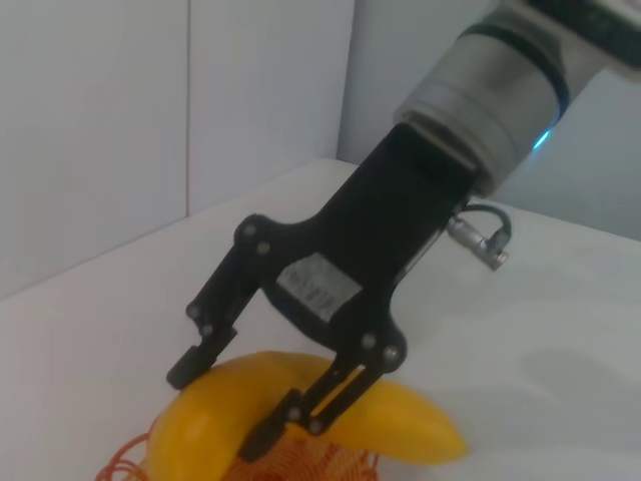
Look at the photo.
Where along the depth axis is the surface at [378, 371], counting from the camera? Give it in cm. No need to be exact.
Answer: 26 centimetres
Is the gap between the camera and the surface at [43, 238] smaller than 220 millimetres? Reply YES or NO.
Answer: NO
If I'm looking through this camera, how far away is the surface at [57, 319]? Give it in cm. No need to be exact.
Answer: 50 centimetres
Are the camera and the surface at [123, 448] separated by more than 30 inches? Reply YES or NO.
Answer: NO
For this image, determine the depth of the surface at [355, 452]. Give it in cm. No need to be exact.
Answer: 35 centimetres
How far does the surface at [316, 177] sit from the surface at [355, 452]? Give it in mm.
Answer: 566 millimetres
